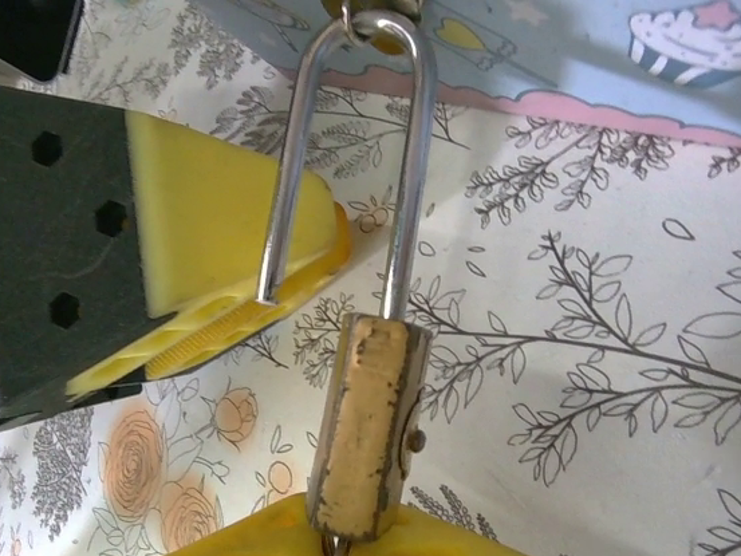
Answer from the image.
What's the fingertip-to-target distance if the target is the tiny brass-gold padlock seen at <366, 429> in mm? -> 32 mm
